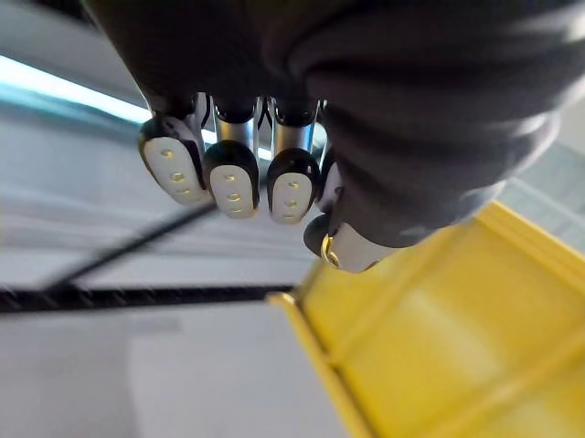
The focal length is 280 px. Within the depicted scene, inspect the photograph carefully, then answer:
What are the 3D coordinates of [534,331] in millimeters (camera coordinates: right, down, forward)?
(169, 74, 198)

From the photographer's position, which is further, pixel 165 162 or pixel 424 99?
pixel 165 162

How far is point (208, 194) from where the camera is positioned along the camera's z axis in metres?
0.126

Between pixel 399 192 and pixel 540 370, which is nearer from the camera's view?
pixel 399 192

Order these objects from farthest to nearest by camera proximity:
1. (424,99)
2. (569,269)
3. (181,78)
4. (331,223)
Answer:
(569,269)
(331,223)
(181,78)
(424,99)

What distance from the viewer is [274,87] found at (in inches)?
3.06

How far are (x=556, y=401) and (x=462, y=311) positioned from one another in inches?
3.08

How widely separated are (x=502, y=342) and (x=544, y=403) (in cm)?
4.5

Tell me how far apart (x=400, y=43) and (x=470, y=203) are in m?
0.038

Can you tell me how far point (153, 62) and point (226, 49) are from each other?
2.0 centimetres

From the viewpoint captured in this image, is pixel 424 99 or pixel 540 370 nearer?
pixel 424 99

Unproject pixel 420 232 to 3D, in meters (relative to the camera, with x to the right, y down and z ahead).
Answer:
(0.033, 0.001, 0.074)

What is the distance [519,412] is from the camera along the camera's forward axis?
201 millimetres

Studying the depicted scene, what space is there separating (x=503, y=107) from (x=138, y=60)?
3.22 inches

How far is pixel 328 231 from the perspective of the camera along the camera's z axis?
0.356ft

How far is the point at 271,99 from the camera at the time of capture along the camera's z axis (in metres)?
0.090

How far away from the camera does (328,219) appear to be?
0.362 ft

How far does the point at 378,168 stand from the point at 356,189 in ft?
0.042

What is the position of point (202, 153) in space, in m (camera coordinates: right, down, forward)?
(-0.039, -0.030, 0.111)

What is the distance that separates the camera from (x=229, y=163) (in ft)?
0.360

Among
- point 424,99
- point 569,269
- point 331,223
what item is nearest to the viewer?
point 424,99

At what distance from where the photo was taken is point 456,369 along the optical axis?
0.741 feet

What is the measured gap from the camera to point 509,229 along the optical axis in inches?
8.18
